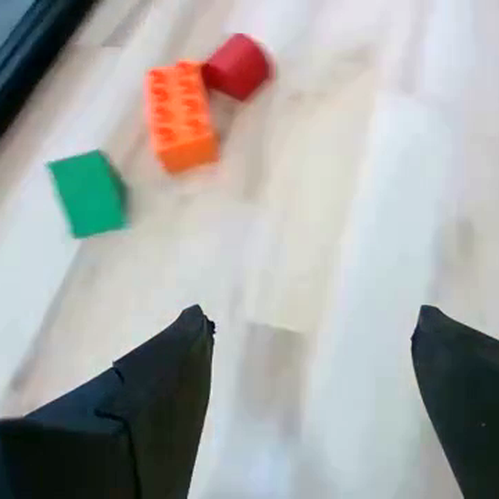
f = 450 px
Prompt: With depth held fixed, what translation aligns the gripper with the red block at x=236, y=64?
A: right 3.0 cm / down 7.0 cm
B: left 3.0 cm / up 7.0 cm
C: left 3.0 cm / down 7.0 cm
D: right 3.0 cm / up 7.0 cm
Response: B

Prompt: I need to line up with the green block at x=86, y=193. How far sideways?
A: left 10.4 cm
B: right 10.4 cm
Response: A

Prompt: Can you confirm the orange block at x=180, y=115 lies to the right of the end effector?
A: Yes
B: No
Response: B

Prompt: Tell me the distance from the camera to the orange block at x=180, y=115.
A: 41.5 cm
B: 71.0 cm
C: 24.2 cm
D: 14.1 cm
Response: C

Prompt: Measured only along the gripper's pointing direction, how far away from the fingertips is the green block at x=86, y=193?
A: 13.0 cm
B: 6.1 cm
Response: A

